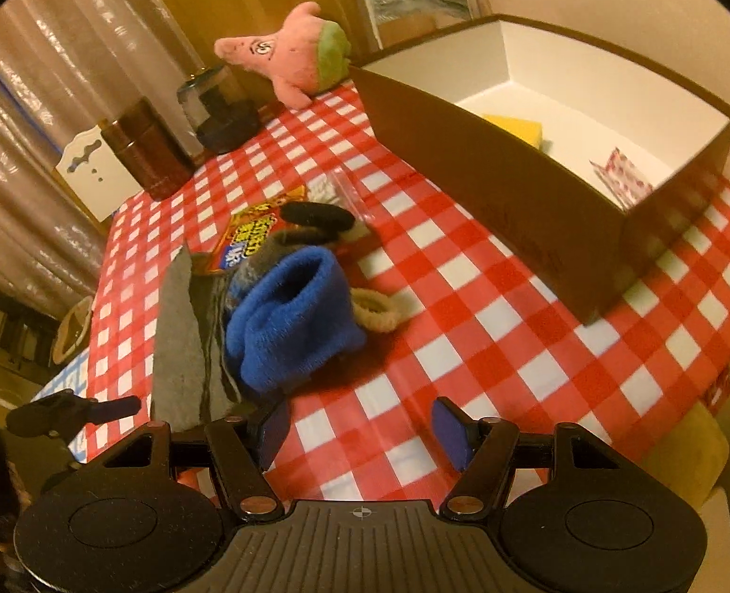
Question: From where this photo was taken, how far away is the blue sock located at (292, 318), in centimetres?
Answer: roughly 20.8 centimeters

Question: Can you estimate how far the spot at (225, 156) is from the table located at (480, 333), in centimetres?
Answer: roughly 55.3 centimeters

Question: Which has the lower depth value, the table located at (480, 333) or the brown box located at (518, 196)?
Answer: the brown box

